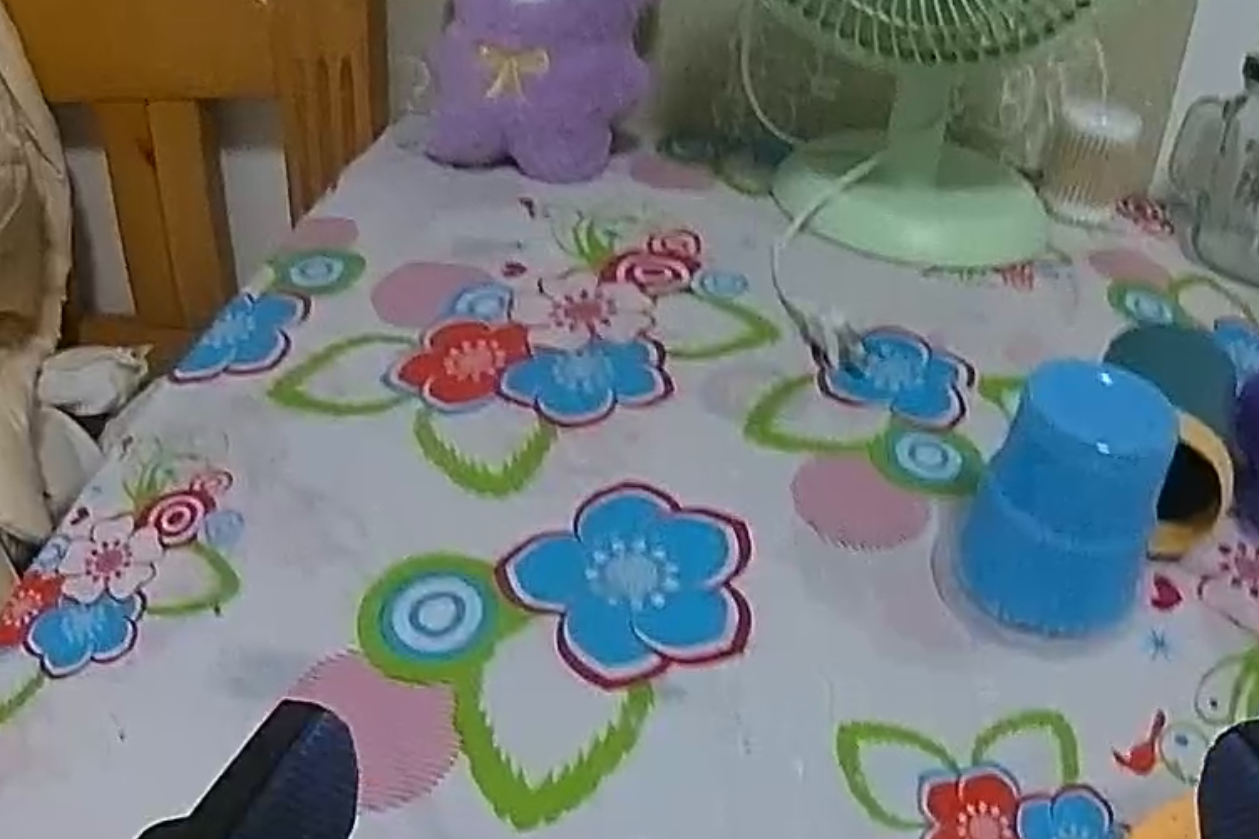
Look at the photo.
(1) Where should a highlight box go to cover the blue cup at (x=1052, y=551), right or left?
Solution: right
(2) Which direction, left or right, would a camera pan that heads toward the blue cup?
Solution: right
